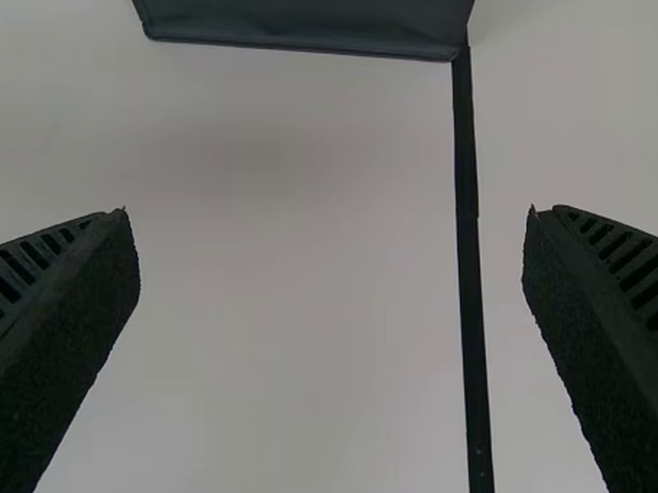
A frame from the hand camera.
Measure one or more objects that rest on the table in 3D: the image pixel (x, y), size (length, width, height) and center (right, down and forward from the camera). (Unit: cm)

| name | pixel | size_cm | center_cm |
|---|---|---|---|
| black strip | [158, 32] | [28.6, 1.3, 1.7] | [-2.5, -18.7, 51.5] |

